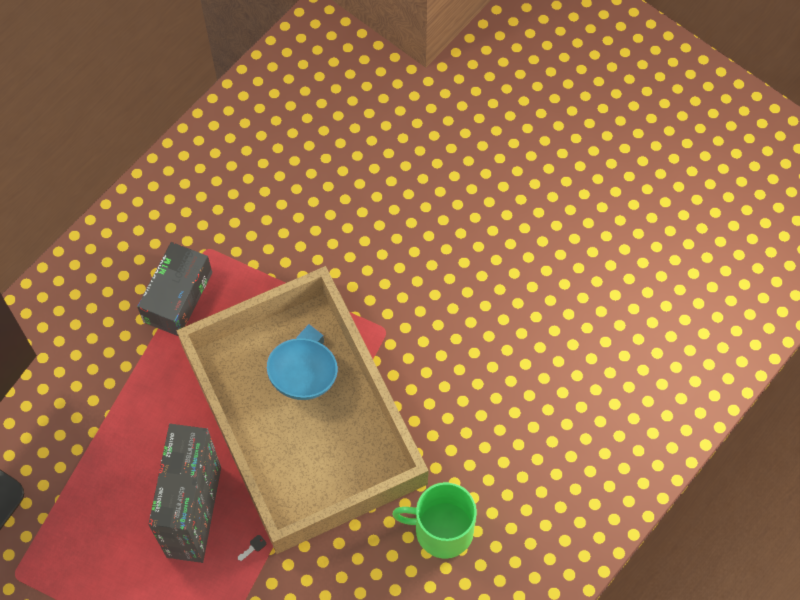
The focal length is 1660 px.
Operator: depth from camera for the box located at <175, 288>
In m, please.
Robot: 2.67 m.
Operator: depth from camera for the spot at <274, 522>
In m, please.
Robot: 2.59 m.
Operator: depth from camera for the bowl located at <302, 369>
In m, please.
Robot: 2.66 m.
Operator: depth from camera for the mug located at <442, 519>
In m, please.
Robot: 2.59 m.
Operator: depth from camera for the key located at <254, 546>
In m, please.
Robot: 2.57 m.
Operator: depth from camera for the spot at <284, 377>
In m, please.
Robot: 2.64 m.
